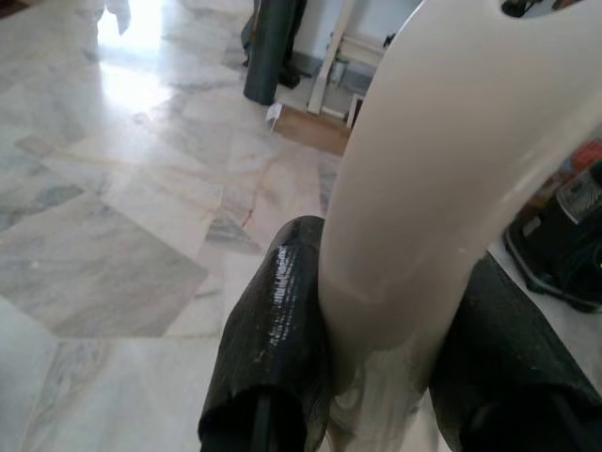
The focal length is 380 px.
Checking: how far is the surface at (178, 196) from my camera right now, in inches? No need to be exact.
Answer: around 41 in
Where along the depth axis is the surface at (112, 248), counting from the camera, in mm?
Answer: around 883 mm
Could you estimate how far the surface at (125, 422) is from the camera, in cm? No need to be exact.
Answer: around 66 cm
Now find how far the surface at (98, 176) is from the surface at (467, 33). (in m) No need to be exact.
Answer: around 1.10 m
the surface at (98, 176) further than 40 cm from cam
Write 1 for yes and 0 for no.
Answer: 1
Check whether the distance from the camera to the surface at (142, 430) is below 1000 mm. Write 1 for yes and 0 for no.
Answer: 1
